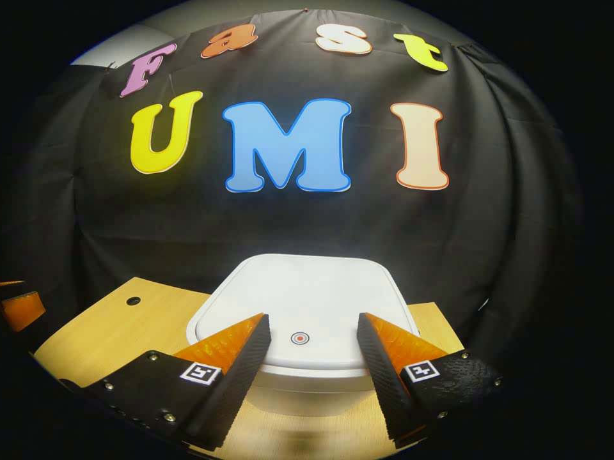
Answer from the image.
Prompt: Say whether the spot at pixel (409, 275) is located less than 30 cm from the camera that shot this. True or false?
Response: false

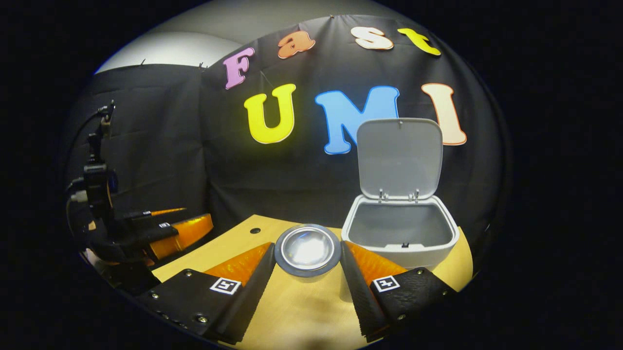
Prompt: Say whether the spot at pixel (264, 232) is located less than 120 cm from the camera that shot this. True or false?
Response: true

